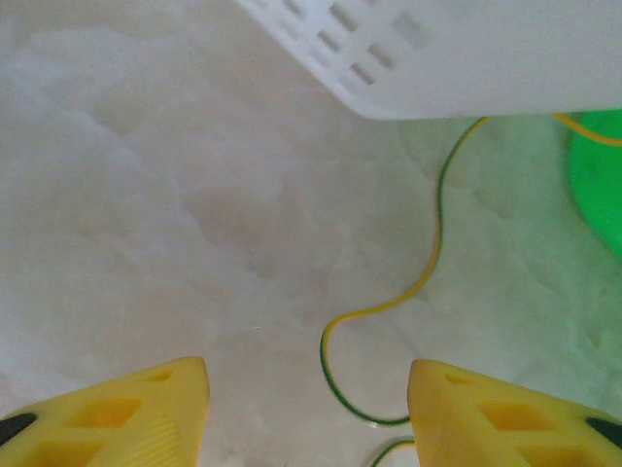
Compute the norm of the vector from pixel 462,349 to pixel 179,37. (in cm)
13.9cm
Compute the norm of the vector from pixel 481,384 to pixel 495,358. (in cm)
7.6cm
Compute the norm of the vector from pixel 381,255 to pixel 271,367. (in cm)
5.1cm
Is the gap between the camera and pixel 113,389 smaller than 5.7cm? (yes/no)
no
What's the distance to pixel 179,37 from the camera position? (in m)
0.111m
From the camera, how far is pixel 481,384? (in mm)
76mm
